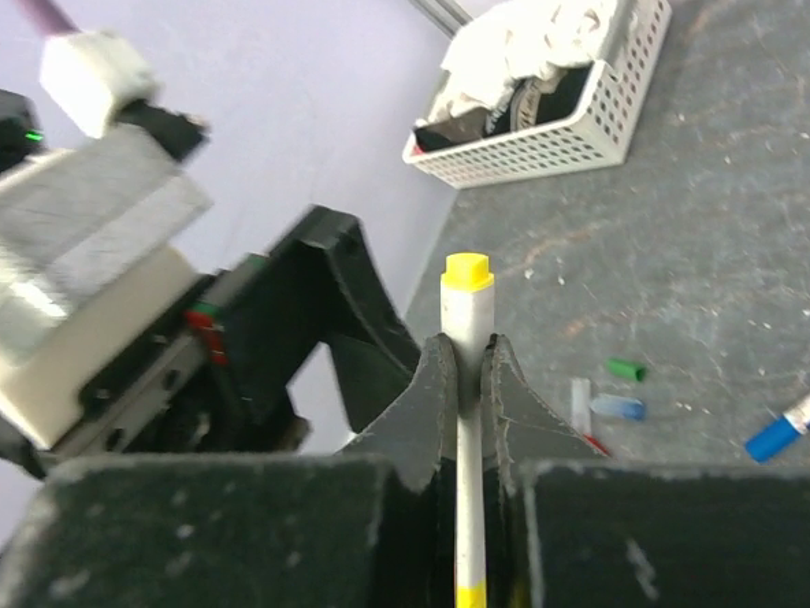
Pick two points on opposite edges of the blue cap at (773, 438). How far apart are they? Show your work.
Actual span ≈ 2.9 cm
Edges: (751, 455), (791, 426)
Span in pixels = √((791 − 751)² + (455 − 426)²) = 49 px
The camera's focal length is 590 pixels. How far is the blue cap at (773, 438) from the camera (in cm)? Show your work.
Depth = focal length × actual span ÷ span in pixels = 590 × 2.9 ÷ 49 = 34.9 cm
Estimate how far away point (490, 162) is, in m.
0.653
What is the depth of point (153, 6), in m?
0.609
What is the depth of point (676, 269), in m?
0.473
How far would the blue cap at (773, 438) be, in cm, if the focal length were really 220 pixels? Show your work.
Depth = focal length × actual span ÷ span in pixels = 220 × 2.9 ÷ 49 = 13.0 cm
